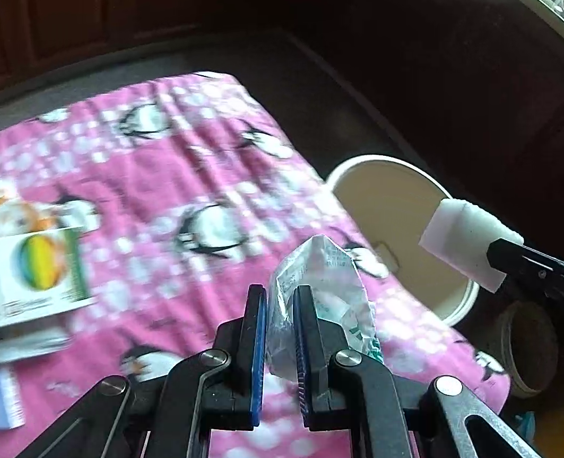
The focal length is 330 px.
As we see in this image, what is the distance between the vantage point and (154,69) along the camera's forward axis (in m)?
1.117

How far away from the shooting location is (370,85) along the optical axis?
1.201 m

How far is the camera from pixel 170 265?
0.751ft

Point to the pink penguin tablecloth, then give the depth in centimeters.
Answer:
(155,201), 25.1 centimeters

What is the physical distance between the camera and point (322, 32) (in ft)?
4.116

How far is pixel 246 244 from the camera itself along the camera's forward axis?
0.252m

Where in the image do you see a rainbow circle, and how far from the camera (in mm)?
(42,261), 157 mm

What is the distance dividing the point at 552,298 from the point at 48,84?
4.706ft

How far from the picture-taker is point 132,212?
24.1cm

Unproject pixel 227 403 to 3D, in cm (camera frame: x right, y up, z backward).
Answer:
(-1.3, -4.2, -7.0)

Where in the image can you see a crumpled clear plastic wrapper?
(325, 291)

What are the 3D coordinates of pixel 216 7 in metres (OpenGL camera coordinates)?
(-0.269, 0.914, -1.108)

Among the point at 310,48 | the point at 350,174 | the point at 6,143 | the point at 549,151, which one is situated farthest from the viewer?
the point at 310,48

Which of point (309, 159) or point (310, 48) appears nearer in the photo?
point (309, 159)

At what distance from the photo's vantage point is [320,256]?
14.0cm

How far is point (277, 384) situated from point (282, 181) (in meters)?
0.172

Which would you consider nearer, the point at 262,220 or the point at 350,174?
the point at 262,220

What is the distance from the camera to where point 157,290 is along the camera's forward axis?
218 mm

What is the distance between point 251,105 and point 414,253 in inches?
16.14

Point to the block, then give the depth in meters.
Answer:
(463,240), 0.169 meters

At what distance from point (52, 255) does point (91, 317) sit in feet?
0.185
